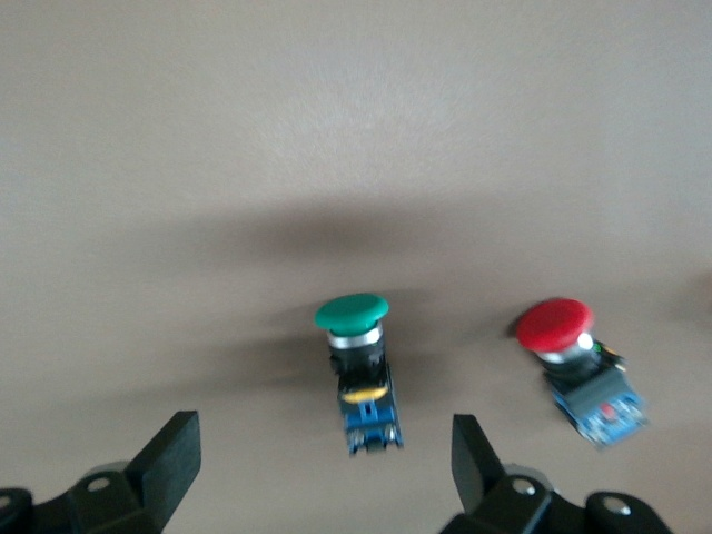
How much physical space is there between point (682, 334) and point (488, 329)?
4.52 inches

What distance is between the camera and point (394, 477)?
0.267 m

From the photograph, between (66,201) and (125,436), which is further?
(125,436)

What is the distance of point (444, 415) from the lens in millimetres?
258

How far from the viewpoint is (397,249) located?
236 millimetres

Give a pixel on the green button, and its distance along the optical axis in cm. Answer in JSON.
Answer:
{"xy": [358, 356], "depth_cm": 22.0}

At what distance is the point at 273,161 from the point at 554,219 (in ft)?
0.508

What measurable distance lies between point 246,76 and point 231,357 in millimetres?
153

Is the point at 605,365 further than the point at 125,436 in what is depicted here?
No

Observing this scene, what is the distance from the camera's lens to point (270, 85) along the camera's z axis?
21.7 centimetres

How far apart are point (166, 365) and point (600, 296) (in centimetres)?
25.2

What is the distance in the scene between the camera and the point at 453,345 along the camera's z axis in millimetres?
249

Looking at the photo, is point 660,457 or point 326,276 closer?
point 326,276

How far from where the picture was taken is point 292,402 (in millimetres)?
255

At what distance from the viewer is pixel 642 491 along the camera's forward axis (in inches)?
10.71

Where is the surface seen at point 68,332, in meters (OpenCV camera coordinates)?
(-0.165, 0.036, 0.243)

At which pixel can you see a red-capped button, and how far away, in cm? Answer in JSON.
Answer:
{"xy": [567, 345], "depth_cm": 21.8}

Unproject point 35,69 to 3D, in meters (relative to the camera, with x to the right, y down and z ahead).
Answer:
(-0.162, -0.100, 0.214)

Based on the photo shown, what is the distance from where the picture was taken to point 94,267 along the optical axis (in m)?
0.235
